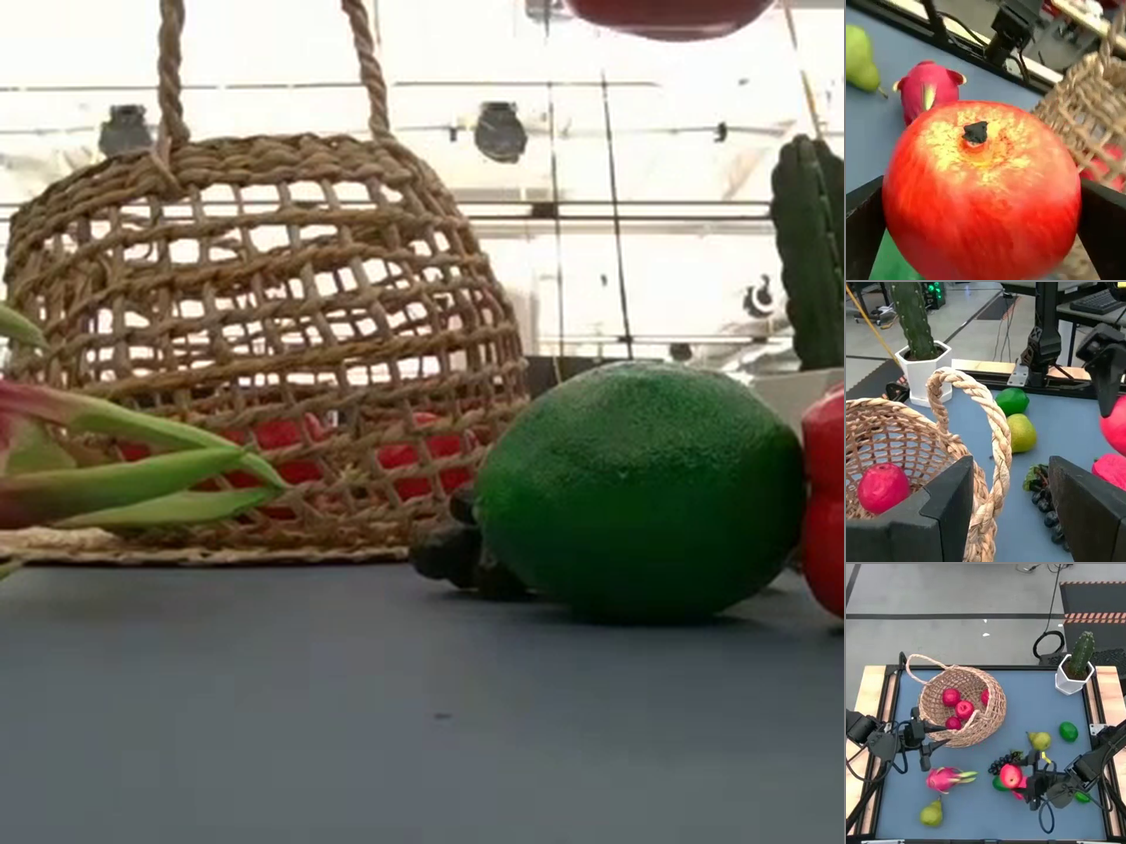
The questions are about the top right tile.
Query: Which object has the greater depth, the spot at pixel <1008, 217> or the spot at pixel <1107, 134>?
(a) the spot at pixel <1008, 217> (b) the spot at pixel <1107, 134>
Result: (b) the spot at pixel <1107, 134>
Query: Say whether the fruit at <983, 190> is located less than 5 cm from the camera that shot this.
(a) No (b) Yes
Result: (a) No
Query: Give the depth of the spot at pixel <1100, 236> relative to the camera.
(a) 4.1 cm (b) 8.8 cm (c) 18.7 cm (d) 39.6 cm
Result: (b) 8.8 cm
